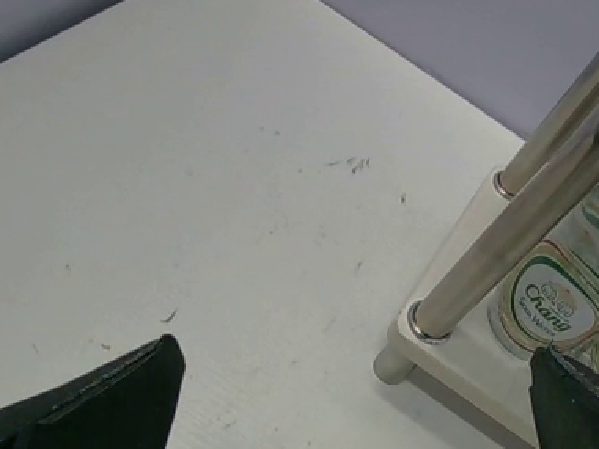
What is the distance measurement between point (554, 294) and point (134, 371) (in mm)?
268

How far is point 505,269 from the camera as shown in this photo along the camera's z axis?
306 millimetres

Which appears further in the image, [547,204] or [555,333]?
[555,333]

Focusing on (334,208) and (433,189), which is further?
(433,189)

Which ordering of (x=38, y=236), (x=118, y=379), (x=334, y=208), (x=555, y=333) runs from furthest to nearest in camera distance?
(x=334, y=208) → (x=38, y=236) → (x=555, y=333) → (x=118, y=379)

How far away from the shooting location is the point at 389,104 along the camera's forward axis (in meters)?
0.586

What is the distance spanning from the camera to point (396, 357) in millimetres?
387

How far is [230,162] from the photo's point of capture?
1.601ft

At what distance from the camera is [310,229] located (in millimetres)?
469

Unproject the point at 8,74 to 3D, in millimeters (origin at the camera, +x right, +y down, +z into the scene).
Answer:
(-207, -106, 482)

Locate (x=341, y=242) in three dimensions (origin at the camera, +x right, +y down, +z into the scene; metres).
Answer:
(0.033, 0.014, 0.471)

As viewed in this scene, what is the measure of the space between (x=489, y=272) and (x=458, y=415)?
14.4cm

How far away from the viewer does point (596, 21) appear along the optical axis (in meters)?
0.516

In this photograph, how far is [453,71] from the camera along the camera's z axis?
2.029 feet

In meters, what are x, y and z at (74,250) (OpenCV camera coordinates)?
(-0.141, 0.017, 0.408)

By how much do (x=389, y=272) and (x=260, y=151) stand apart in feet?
0.464

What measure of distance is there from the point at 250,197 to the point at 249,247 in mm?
46

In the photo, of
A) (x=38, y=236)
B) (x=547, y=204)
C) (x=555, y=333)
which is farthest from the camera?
(x=38, y=236)

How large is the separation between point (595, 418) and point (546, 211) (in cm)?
18.8

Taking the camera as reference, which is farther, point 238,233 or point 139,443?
point 238,233

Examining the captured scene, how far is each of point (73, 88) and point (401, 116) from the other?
277 mm

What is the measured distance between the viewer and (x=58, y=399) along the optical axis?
0.348 feet

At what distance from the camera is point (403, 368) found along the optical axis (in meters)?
0.392
